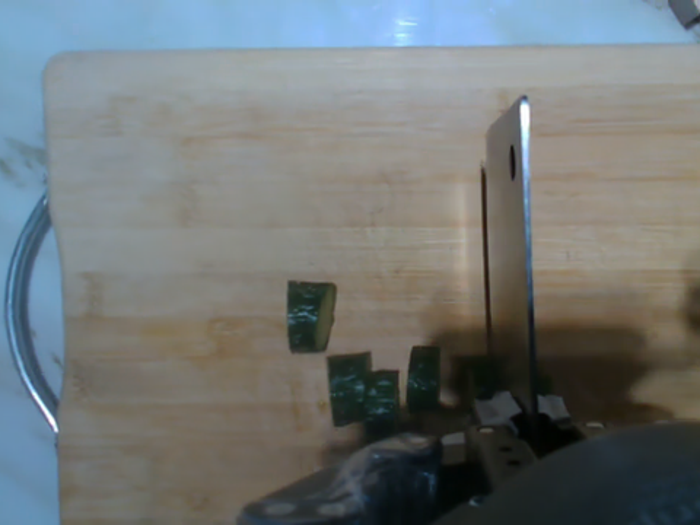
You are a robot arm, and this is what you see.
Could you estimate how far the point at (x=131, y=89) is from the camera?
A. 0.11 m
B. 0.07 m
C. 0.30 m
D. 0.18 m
C. 0.30 m
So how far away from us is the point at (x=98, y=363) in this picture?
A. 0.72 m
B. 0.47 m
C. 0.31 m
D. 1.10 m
C. 0.31 m
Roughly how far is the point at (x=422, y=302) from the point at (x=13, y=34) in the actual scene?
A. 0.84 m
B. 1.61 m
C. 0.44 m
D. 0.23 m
D. 0.23 m
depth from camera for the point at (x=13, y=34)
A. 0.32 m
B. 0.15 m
A. 0.32 m
